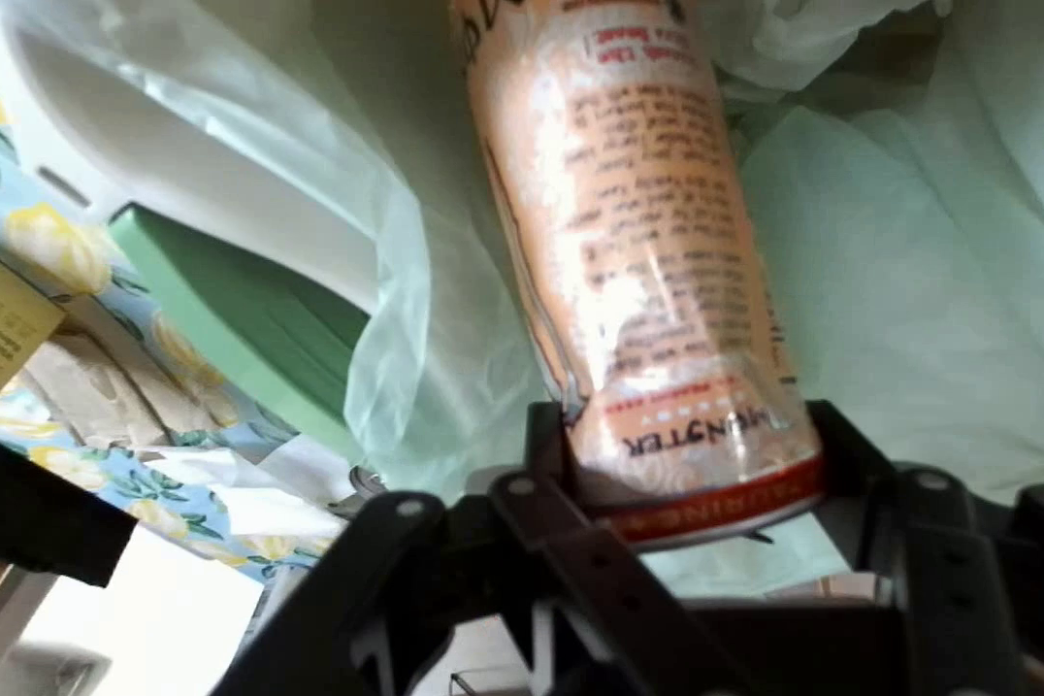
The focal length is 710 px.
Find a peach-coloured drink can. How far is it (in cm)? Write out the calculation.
Position in the image: (647, 244)
Edges: (519, 288), (749, 222)
Apparent size = sqrt((749 - 519)^2 + (288 - 222)^2) = 239 px
Real size ≈ 5.0 cm
Depth = focal length * real size / apparent size = 710 * 5.0 / 239 = 14.9 cm
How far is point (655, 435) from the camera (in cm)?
13.4
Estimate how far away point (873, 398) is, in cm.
20.1
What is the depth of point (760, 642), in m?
0.089
